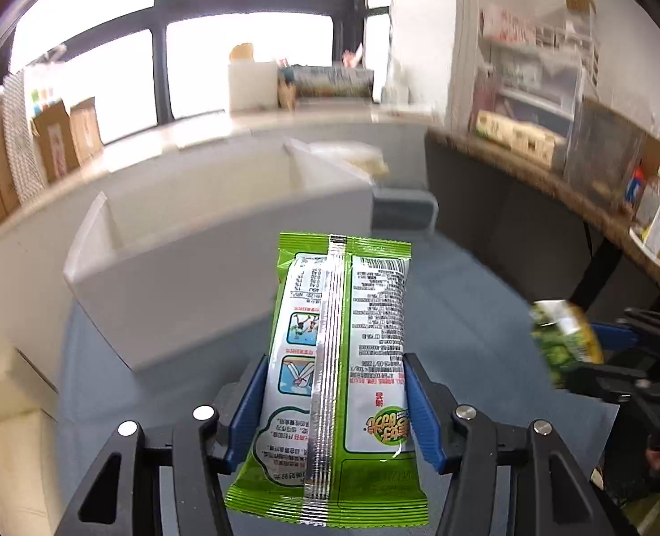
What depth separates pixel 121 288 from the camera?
0.17 m

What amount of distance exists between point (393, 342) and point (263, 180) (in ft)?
1.14

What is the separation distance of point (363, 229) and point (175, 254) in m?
0.18

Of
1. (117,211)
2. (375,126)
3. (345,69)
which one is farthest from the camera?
(345,69)

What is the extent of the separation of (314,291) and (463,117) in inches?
32.27

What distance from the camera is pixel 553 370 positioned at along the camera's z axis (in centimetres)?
10.2

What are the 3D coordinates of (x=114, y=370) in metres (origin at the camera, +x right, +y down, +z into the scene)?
(-0.222, 0.099, 0.203)

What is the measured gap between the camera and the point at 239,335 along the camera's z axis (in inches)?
9.90

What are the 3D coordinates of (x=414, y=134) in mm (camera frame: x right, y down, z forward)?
(218, -353, 636)

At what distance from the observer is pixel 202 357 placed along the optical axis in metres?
0.23

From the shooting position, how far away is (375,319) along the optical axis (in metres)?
0.12

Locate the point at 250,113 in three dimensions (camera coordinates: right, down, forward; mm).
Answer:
(-234, -458, 699)

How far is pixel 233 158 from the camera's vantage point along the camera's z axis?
351 millimetres

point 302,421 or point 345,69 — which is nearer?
point 302,421

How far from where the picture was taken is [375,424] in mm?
90

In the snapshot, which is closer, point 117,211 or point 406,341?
point 406,341

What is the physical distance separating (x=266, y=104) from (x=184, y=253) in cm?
75.7

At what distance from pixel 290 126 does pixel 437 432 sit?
1.774ft

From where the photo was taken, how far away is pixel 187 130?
552 mm

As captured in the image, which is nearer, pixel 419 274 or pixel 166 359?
pixel 166 359

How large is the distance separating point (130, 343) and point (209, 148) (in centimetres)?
36.8

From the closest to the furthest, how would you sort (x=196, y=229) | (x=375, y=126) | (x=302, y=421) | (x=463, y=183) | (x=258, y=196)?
(x=302, y=421) → (x=196, y=229) → (x=258, y=196) → (x=375, y=126) → (x=463, y=183)

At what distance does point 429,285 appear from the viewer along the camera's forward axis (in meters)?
0.31
